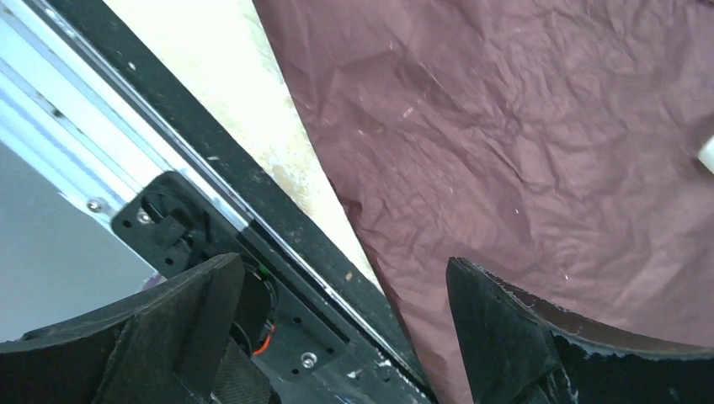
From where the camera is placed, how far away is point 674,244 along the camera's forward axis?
0.260 metres

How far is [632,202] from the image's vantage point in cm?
25.1

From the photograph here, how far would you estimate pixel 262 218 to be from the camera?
276 millimetres

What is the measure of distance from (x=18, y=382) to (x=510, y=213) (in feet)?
0.848

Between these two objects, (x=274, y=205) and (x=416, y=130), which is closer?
(x=416, y=130)

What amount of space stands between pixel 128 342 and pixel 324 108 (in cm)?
18.2

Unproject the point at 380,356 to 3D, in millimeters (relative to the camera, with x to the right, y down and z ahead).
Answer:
(16, 134, 318)

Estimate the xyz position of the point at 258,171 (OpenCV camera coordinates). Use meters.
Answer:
(-0.074, -0.023, 0.260)

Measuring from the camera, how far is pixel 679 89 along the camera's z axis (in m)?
0.221

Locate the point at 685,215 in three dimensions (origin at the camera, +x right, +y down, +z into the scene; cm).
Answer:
(22.7, 0.8, 25.1)

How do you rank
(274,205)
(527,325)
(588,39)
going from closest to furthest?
(527,325), (588,39), (274,205)

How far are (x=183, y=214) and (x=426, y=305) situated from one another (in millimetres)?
189

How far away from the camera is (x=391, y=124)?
0.237 metres

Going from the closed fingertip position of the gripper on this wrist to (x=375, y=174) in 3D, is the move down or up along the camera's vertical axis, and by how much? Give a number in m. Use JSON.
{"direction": "up", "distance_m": 0.044}

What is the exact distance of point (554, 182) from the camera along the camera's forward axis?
0.814ft

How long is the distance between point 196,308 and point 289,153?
15.8 cm

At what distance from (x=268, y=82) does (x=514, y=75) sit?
155mm

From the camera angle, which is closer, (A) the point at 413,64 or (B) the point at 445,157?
(A) the point at 413,64

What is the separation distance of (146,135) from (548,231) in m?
0.292

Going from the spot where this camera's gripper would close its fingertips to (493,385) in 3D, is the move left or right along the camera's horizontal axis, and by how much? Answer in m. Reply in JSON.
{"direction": "right", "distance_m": 0.043}

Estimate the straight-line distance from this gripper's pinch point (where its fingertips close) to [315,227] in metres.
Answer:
0.130

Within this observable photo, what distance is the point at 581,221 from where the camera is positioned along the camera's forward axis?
258 millimetres

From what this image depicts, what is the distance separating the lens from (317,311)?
29.7 cm

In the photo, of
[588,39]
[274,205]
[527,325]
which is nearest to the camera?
[527,325]

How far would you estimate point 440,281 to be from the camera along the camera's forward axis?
266 millimetres

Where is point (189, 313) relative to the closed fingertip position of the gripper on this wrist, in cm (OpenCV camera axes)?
(-4.1, 0.6, -4.7)
